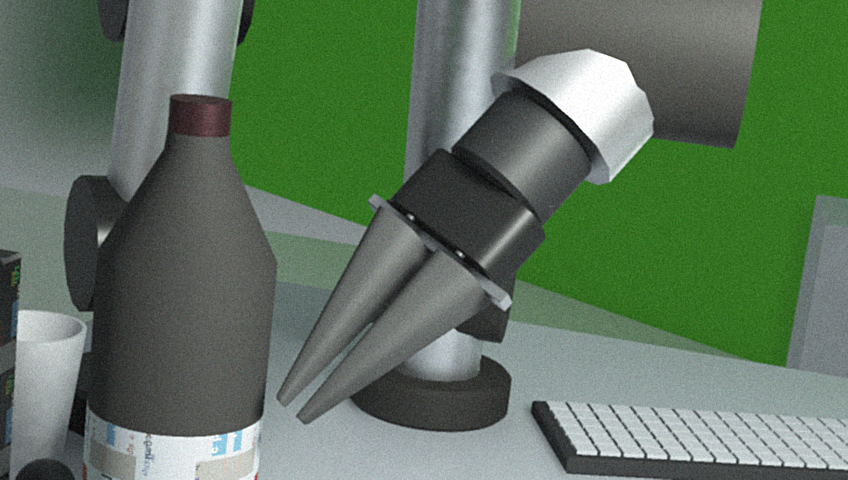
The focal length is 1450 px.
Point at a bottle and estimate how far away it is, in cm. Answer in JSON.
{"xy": [182, 316], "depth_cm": 67.5}
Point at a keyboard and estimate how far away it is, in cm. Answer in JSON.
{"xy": [691, 443], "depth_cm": 116.9}
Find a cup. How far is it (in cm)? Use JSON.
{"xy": [44, 383], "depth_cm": 99.7}
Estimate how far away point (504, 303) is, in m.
0.695
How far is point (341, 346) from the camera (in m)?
0.712
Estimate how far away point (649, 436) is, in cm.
117.4
